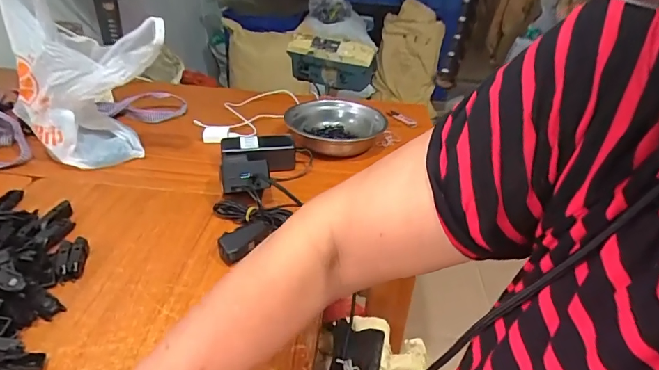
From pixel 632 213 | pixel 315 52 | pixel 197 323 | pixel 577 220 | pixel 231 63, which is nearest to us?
pixel 632 213

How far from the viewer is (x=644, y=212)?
6.94 inches

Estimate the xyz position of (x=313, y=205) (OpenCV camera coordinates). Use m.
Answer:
(-0.012, 0.016, 0.319)

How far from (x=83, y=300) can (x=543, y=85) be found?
1.694ft

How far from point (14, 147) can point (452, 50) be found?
230.1cm

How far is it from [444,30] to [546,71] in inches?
89.02

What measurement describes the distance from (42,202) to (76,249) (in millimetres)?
185

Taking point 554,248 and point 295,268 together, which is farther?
point 295,268

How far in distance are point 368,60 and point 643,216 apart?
3.582ft

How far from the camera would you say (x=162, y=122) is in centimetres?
90.3

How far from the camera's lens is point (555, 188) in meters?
0.21

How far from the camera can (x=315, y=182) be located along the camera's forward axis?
2.393 ft

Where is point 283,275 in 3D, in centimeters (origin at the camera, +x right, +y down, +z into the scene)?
(-3.2, 6.5, 30.0)

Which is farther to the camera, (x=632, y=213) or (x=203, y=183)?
(x=203, y=183)

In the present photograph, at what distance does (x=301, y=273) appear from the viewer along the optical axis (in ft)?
0.99

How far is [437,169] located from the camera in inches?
9.61

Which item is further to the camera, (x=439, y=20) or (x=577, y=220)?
(x=439, y=20)

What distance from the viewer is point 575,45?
197mm

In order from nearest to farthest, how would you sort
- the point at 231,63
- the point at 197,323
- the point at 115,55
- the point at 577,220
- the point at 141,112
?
the point at 577,220 → the point at 197,323 → the point at 115,55 → the point at 141,112 → the point at 231,63

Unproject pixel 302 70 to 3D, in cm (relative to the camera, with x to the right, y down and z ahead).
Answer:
(-7.9, -33.8, 124.1)

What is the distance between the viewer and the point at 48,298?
47.7 cm

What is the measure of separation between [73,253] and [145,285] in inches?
3.93

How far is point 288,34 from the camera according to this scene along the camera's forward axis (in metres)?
2.11
